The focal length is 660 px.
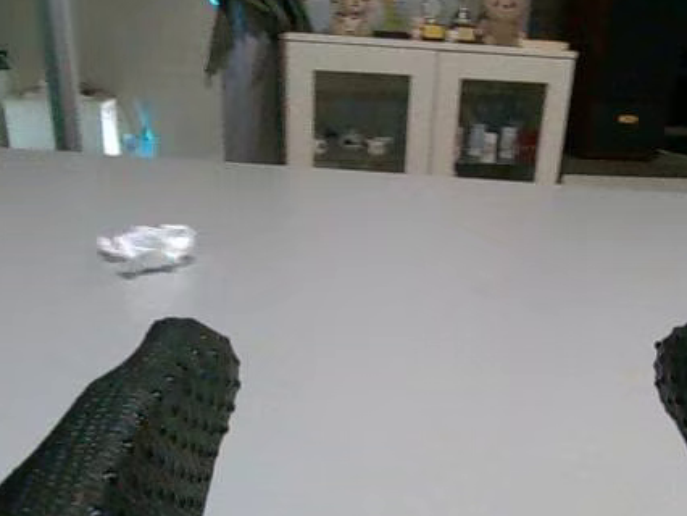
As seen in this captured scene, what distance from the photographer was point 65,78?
1581 millimetres

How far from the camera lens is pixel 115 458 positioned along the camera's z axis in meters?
0.067

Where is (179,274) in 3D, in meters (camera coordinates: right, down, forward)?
(-0.112, 0.012, 0.463)

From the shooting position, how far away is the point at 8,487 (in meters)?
0.063

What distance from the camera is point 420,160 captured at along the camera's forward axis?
1452 millimetres

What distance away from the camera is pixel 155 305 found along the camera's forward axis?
0.412 m

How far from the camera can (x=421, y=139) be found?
1.437 m

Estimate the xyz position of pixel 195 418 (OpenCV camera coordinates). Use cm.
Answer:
(-1.9, 2.1, 8.7)

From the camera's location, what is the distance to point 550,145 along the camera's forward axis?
145.5cm

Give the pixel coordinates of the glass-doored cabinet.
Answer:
[423, 107]

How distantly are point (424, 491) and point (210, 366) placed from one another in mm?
183

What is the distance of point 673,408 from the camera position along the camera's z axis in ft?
0.319
